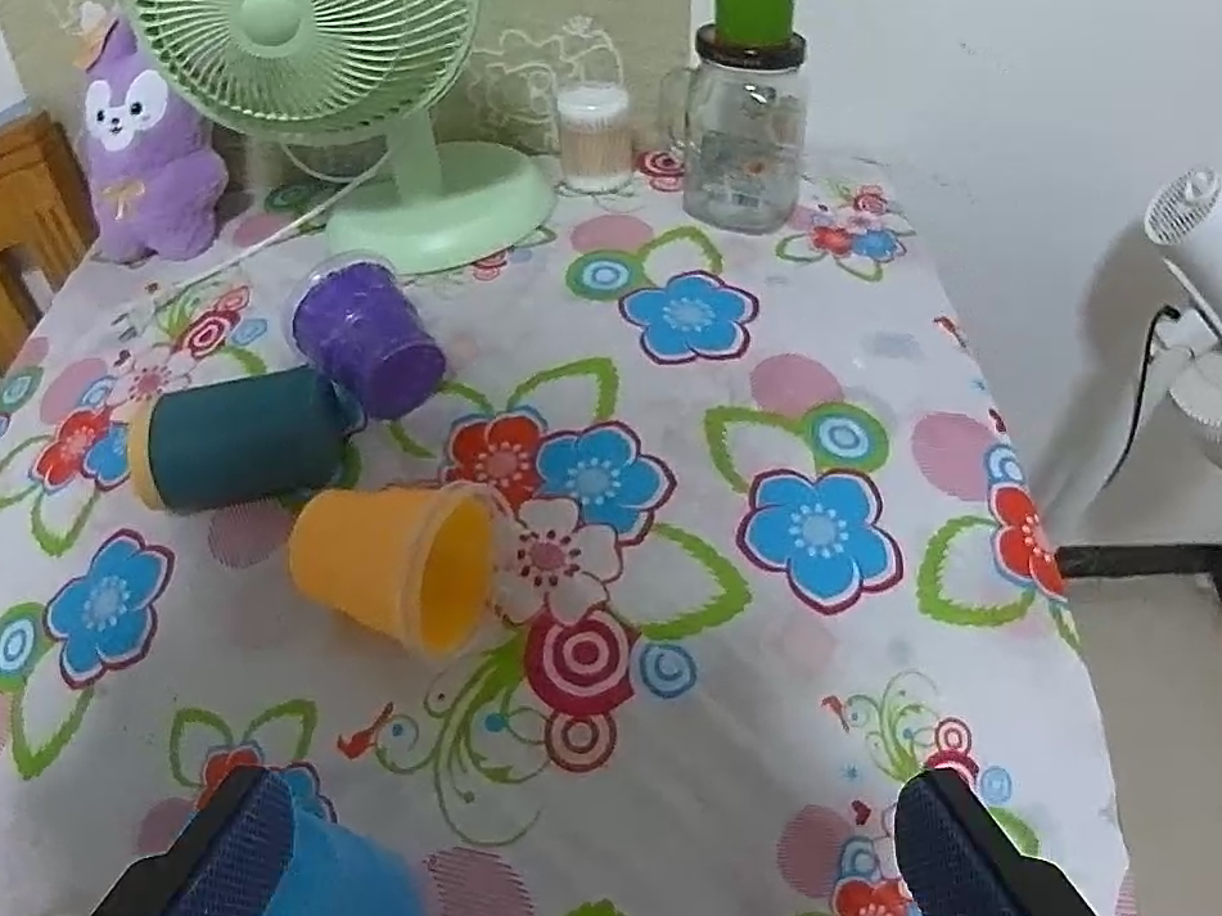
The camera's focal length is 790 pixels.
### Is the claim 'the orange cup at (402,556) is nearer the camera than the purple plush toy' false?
no

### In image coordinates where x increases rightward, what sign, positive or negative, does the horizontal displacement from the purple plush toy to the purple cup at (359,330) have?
positive

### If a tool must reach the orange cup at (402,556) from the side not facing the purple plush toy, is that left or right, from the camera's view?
right

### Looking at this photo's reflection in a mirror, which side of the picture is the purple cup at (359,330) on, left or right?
right

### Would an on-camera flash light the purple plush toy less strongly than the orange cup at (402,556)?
yes

